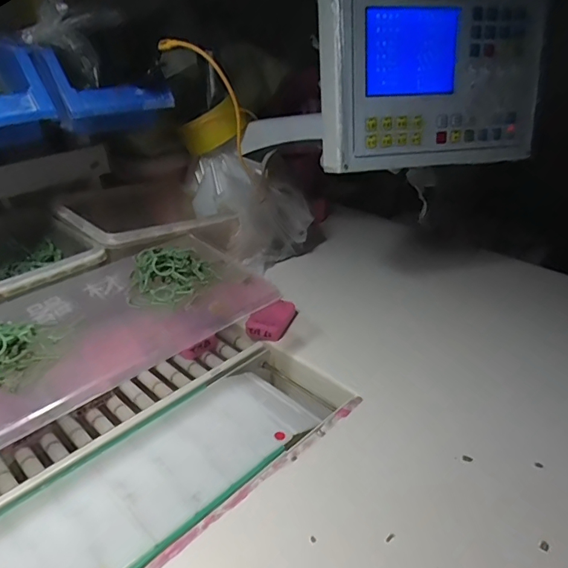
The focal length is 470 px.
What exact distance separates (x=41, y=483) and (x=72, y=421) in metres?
0.080

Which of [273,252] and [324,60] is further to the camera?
[273,252]

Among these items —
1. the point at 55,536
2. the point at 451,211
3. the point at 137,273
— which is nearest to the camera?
the point at 55,536

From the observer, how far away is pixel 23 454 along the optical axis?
0.433 meters

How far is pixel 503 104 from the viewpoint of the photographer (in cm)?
54.5

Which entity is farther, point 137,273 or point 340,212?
point 340,212

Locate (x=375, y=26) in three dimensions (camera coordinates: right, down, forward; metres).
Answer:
(0.092, -0.257, 0.488)

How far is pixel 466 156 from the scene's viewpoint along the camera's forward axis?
22.02 inches

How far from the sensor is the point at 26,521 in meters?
0.361

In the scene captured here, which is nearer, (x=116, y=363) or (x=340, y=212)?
(x=116, y=363)

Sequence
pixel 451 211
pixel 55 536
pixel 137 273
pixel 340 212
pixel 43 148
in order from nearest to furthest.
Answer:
pixel 55 536, pixel 137 273, pixel 43 148, pixel 451 211, pixel 340 212

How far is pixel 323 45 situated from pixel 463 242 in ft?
1.523

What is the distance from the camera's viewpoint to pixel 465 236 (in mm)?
831

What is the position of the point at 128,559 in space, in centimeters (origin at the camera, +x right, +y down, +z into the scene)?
(-11.6, 20.6, 33.6)

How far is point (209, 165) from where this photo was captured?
0.680m

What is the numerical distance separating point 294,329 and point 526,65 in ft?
1.323

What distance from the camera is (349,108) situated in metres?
0.503

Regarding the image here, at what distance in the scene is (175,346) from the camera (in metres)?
0.544

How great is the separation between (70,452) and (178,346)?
15.9cm

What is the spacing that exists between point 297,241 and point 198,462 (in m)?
0.432

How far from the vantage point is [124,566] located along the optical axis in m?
0.331

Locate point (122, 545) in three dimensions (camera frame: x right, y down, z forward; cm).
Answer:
(-12.4, 20.2, 34.6)

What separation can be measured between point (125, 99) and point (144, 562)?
1.469 feet
